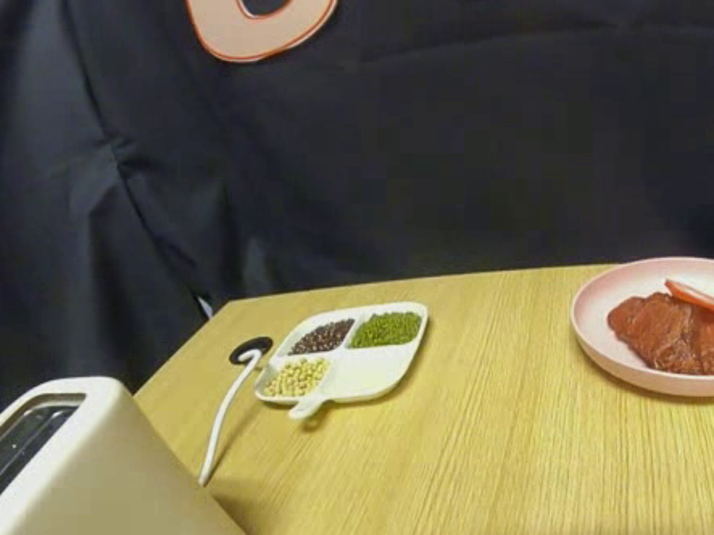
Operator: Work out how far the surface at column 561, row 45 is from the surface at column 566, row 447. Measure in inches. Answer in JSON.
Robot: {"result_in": 20.5}
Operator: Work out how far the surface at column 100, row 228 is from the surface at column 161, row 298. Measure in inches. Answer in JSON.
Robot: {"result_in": 7.9}
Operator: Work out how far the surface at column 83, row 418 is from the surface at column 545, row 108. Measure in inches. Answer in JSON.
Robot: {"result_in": 23.7}
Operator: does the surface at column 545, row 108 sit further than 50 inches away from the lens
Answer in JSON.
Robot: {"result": false}
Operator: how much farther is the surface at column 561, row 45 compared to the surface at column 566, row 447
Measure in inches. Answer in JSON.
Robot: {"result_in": 9.5}
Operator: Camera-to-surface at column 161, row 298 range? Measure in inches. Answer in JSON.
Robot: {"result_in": 38.1}
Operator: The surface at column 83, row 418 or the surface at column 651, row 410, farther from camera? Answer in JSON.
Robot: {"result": "surface at column 651, row 410"}
